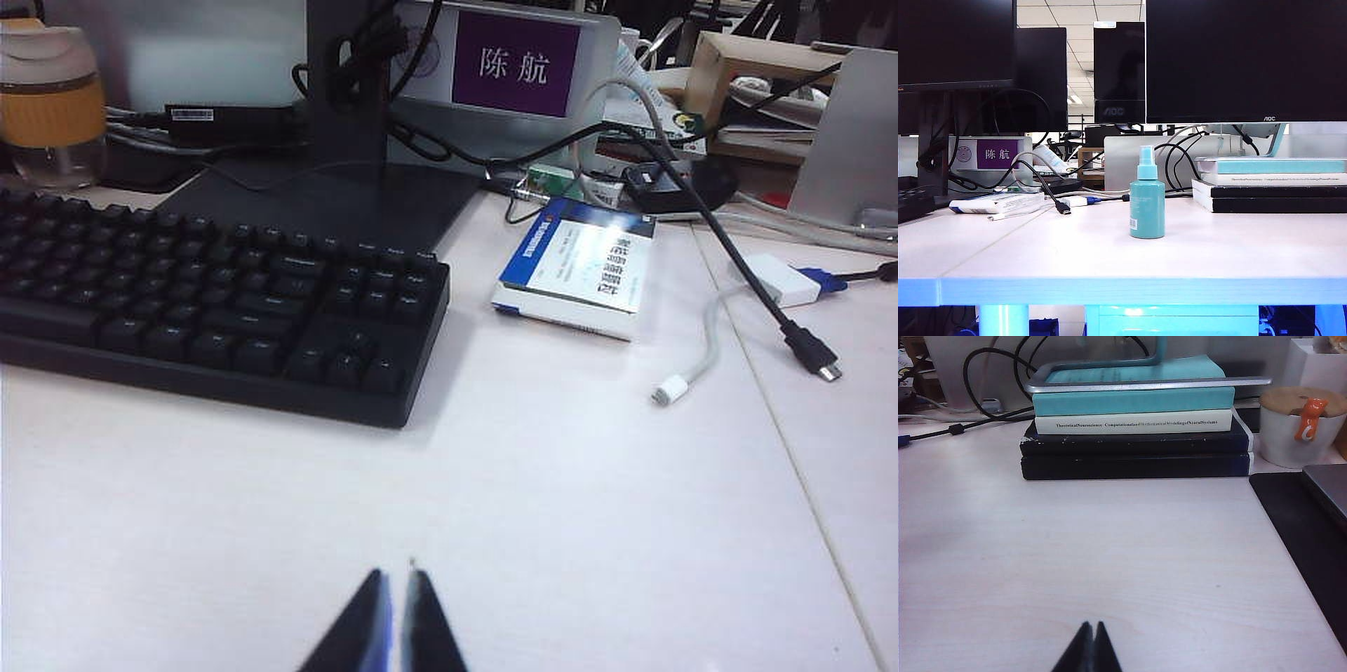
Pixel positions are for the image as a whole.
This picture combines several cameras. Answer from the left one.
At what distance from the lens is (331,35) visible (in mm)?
535

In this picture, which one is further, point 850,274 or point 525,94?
point 525,94

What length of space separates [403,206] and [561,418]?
0.288 m

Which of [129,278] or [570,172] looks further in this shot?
[570,172]

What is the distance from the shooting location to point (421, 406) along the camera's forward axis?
13.73 inches

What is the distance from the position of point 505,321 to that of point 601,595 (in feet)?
0.694

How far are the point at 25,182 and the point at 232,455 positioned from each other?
40.0 centimetres

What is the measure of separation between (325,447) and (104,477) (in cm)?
9.7

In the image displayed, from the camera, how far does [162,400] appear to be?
0.334 meters

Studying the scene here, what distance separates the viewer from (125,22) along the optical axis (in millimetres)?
623

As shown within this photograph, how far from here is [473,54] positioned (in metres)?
0.598

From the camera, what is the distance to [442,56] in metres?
0.604

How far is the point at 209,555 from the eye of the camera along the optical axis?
10.19 inches

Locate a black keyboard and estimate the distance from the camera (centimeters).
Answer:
(211, 302), 35.8 centimeters

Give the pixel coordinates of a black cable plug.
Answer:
[813,350]

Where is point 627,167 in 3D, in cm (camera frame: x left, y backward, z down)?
(-16.7, -63.8, -17.1)

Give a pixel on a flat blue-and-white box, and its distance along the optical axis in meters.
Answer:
[579, 265], 0.466 meters

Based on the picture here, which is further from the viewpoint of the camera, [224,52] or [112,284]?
[224,52]

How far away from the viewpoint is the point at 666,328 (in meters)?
0.443

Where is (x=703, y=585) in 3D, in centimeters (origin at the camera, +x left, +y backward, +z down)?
(-10.1, -26.7, 10.4)

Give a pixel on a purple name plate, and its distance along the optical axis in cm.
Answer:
(514, 64), 59.7 cm
